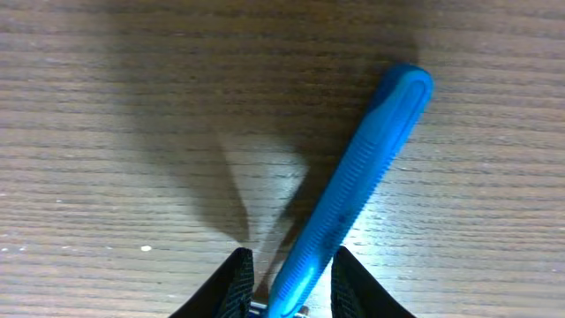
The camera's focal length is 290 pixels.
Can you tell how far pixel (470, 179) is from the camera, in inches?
3.6 inches.
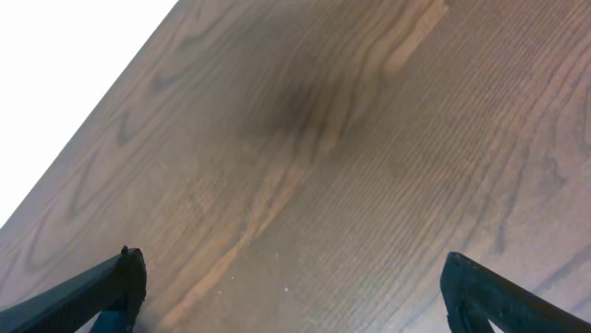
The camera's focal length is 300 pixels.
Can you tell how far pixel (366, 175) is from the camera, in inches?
12.1 inches.
